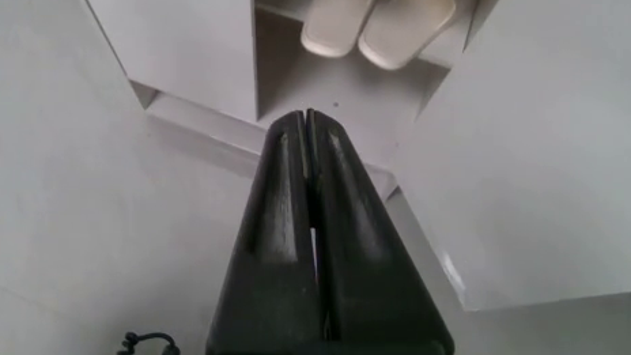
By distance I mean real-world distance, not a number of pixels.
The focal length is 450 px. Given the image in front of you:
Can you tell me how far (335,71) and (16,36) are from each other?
2.547 ft

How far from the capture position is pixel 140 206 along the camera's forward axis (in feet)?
2.797

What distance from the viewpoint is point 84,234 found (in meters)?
0.828

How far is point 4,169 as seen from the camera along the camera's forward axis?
0.859 metres

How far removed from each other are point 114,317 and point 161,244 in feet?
0.498

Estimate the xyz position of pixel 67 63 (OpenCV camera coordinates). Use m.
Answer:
(-0.573, -0.263, 0.959)

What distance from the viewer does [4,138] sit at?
884 millimetres

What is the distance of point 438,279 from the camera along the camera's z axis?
2.834 feet

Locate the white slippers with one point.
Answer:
[401, 23]

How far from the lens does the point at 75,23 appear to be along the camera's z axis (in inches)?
37.97

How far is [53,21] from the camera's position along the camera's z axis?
96.4 centimetres

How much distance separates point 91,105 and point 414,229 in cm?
72.6

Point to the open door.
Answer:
(577, 110)

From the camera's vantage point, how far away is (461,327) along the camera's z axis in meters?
0.837

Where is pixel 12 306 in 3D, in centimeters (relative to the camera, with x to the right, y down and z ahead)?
(-56.3, 24.2, 78.9)

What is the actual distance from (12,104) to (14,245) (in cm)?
32.4
